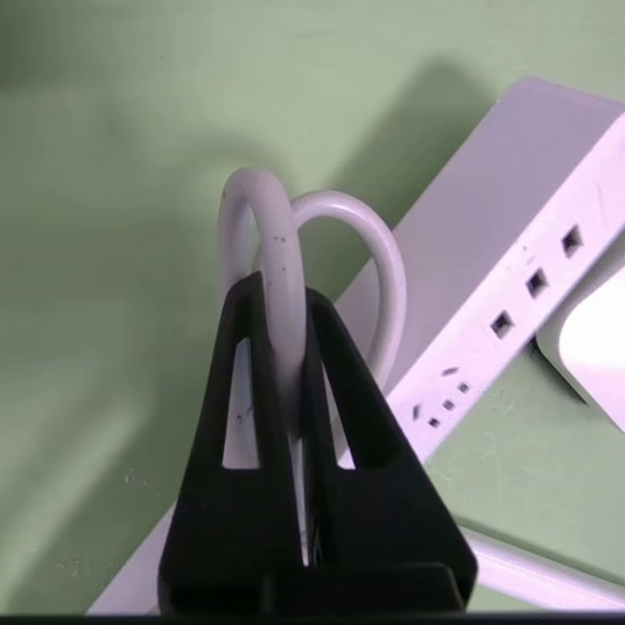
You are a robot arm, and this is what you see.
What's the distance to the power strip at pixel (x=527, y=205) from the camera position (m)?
0.133 metres
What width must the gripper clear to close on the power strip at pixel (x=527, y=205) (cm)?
4.6 centimetres
